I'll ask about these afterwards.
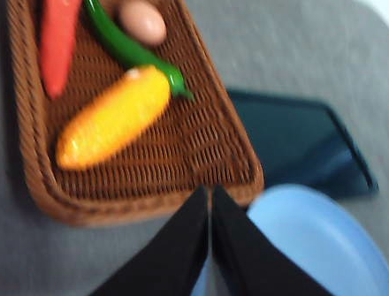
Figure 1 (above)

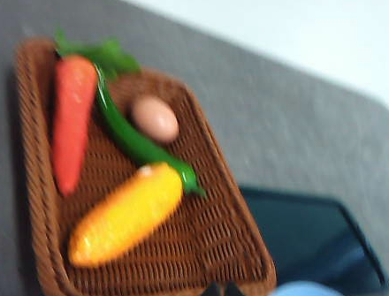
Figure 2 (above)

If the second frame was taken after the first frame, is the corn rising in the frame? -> no
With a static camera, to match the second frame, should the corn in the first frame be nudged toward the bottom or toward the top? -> toward the bottom
